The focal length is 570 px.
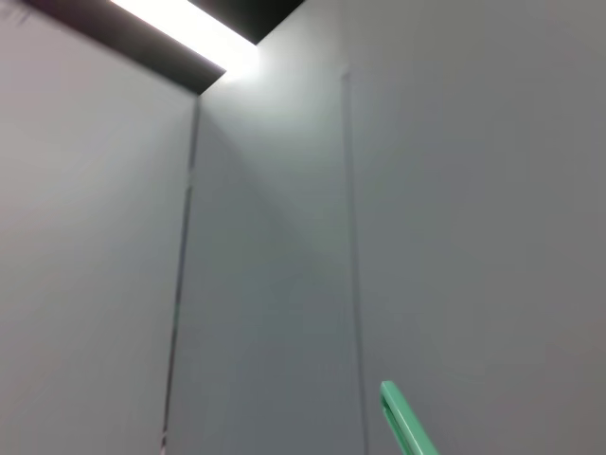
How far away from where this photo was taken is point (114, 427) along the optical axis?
0.846 meters

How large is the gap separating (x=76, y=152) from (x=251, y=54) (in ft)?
1.161

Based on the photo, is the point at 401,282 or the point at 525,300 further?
the point at 401,282

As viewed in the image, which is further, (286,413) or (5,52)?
(5,52)

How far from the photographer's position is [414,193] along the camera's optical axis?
647 millimetres

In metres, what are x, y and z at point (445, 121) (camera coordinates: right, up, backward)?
(0.151, 0.119, -0.640)

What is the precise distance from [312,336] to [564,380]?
0.314 metres

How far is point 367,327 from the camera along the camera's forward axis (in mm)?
643

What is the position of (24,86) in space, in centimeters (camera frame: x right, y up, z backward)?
(-46.5, 23.2, -94.4)

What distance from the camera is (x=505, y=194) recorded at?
55.6 centimetres

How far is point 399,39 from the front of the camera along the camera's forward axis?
2.424 ft

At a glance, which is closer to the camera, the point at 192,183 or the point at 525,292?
the point at 525,292

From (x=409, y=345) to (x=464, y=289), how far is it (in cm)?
8.3

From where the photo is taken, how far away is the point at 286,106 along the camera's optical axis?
90.6 cm

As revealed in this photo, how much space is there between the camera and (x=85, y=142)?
3.247 feet

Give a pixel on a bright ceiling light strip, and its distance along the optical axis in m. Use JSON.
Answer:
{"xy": [180, 34], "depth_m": 1.084}

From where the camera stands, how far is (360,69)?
2.573ft

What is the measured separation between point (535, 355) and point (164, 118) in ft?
2.850
